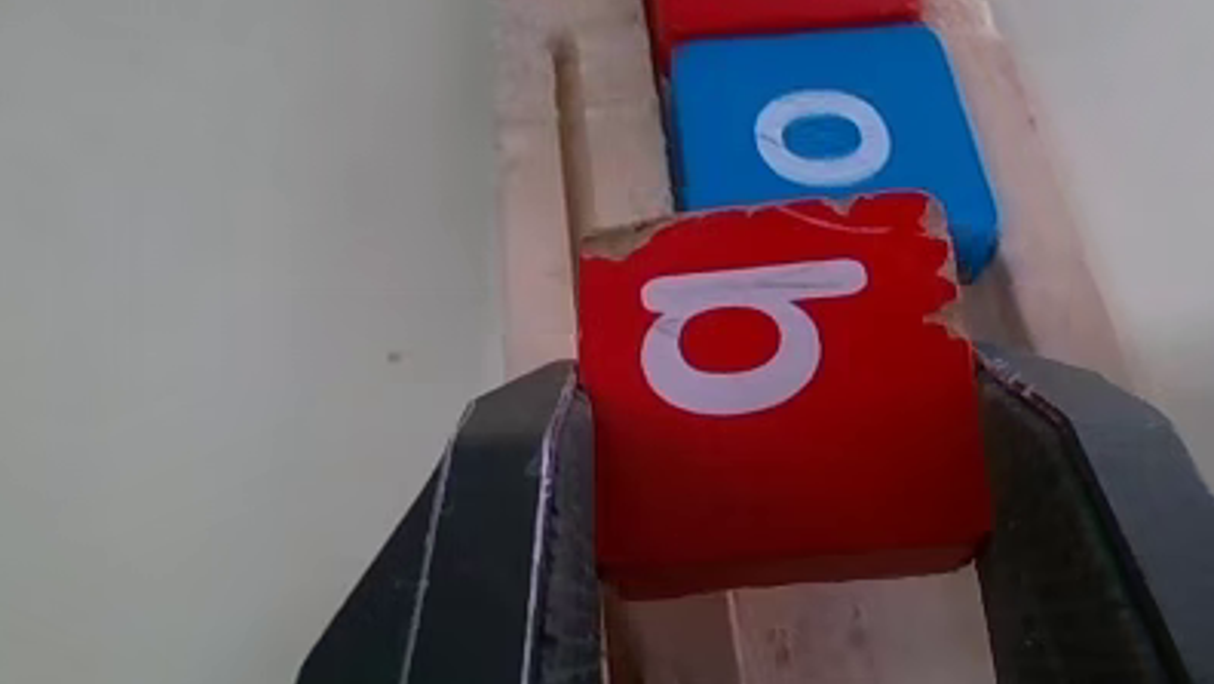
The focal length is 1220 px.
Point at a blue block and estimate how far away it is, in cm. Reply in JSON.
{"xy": [850, 111], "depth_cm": 13.2}
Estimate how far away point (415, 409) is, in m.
0.124
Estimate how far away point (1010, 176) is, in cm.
13.6
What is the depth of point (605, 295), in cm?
10.0
